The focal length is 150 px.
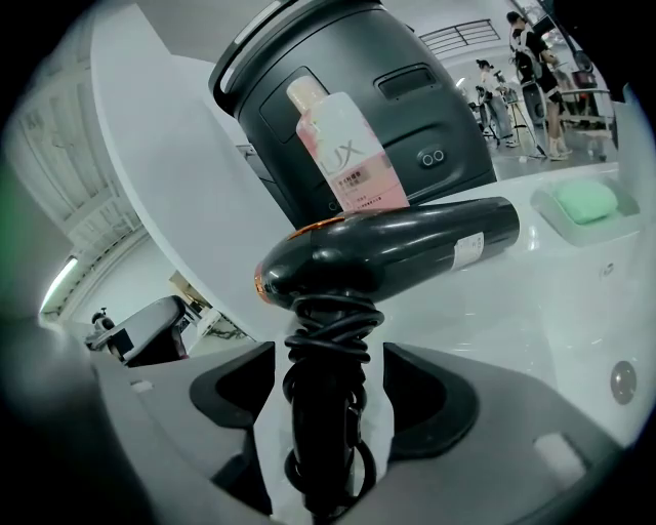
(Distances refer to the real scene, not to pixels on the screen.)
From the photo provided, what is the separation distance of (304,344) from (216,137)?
446mm

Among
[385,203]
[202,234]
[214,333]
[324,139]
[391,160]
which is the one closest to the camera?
[324,139]

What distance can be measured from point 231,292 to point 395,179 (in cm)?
30.2

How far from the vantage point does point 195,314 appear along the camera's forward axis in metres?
0.42

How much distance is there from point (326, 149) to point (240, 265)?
247 mm

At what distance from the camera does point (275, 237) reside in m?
0.34

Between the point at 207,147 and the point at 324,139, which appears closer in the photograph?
the point at 324,139

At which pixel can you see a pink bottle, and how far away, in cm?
(349, 165), 13.2 cm

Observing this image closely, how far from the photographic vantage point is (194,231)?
0.21m

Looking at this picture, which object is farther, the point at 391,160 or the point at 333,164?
the point at 391,160

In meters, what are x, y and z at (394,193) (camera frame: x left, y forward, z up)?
(-0.066, 0.137, 0.070)

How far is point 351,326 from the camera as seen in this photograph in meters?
0.10

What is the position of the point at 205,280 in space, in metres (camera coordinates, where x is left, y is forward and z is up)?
(0.205, 0.220, -0.027)

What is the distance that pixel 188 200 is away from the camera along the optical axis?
207 millimetres

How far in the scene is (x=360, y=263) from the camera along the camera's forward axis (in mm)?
92

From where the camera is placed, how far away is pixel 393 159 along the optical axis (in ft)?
0.88

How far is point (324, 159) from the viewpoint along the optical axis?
0.14 meters

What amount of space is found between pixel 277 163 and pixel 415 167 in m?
0.33
